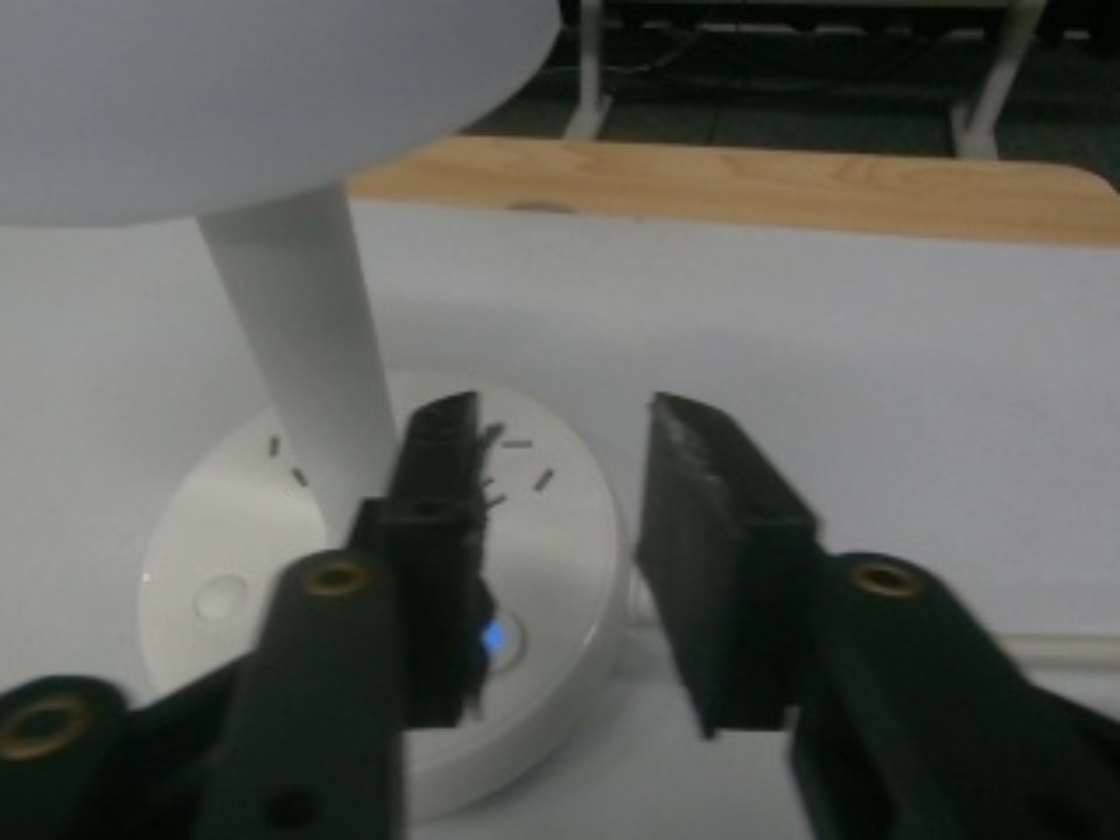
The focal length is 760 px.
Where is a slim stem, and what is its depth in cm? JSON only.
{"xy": [295, 334], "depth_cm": 12.8}
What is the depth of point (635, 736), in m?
0.174
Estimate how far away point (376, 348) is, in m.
0.141
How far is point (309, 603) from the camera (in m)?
0.069
